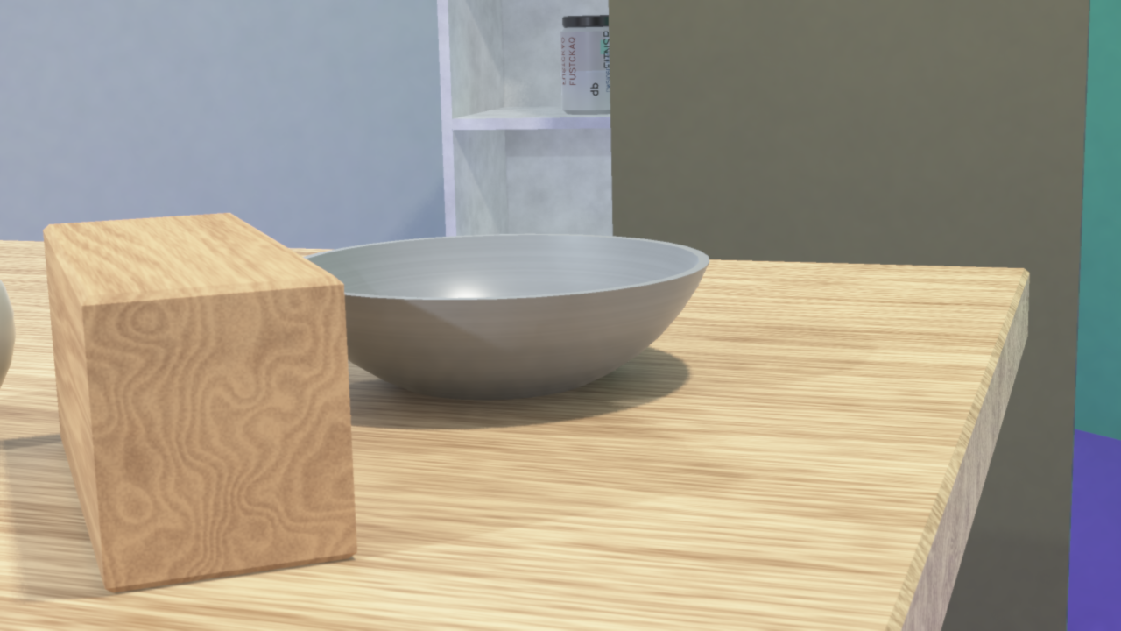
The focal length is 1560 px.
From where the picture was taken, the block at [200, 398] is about 28.4 cm away.
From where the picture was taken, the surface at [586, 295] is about 39.3 cm away.
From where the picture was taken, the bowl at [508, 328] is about 39.3 cm away.
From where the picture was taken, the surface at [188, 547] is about 28.7 cm away.
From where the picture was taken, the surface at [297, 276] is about 29.1 cm away.
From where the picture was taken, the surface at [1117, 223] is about 279.0 cm away.
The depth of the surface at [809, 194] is 142.8 cm.
